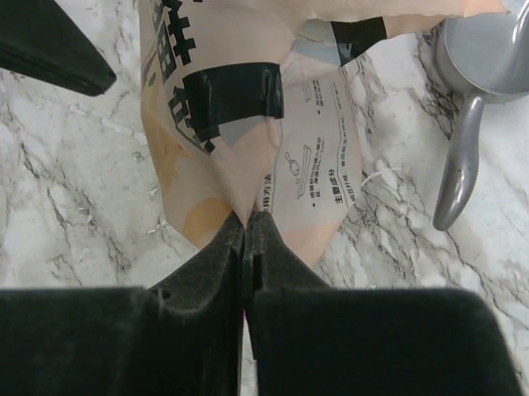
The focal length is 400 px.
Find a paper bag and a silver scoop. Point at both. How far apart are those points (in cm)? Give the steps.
Paper bag: pixel (248, 18), depth ≈ 12.4 cm
Silver scoop: pixel (494, 58), depth ≈ 30.1 cm
Offset across the image ≈ 18.4 cm
Depth offset = 30.1 − 12.4 = 17.7 cm
Total distance = √(offset across the image² + depth offset²) = √(18.4² + 17.7²) = 25.5 cm
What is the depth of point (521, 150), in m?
0.29
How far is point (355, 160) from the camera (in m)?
0.20
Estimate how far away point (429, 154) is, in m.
0.29
